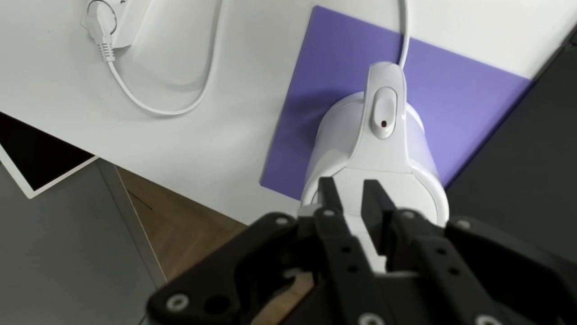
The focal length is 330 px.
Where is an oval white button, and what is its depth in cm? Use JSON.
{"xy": [384, 108], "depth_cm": 25.2}
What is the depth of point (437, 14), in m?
0.354
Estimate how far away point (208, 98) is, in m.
0.453
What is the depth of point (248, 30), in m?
0.403
